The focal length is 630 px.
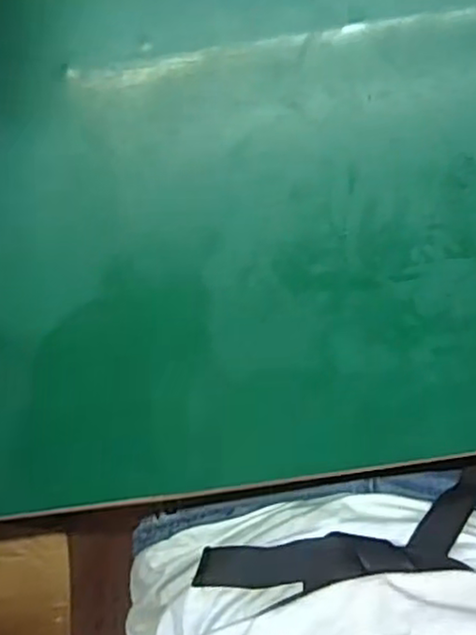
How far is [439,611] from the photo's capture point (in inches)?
13.05

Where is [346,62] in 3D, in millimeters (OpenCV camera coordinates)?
(60, -144, 335)

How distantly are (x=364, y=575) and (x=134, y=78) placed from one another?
1.006 ft

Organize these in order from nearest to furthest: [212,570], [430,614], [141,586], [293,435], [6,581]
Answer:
[430,614] < [293,435] < [212,570] < [141,586] < [6,581]

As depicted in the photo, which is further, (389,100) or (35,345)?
(35,345)

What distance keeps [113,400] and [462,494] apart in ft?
0.736

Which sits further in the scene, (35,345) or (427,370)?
(35,345)

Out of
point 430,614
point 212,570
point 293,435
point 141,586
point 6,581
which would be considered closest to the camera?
point 430,614

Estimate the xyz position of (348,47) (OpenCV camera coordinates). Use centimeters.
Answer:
(6.1, -15.2, 33.2)

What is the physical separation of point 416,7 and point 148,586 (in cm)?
44.8

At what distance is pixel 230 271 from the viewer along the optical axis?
0.369 m

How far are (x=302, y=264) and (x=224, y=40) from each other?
135 mm

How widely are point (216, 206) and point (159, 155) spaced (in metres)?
0.044

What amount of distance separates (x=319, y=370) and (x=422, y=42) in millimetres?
196

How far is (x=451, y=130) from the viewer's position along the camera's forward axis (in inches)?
13.09

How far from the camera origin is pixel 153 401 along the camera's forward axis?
15.38 inches

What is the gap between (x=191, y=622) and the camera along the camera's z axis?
44.8 cm

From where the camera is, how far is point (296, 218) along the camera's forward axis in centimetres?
35.8

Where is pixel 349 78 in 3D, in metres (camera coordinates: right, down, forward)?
(0.063, -0.136, 0.337)

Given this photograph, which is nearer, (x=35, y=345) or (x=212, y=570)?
(x=35, y=345)

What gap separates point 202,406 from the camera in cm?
38.6

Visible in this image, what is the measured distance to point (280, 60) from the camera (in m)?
0.341

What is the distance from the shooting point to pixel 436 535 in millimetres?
392
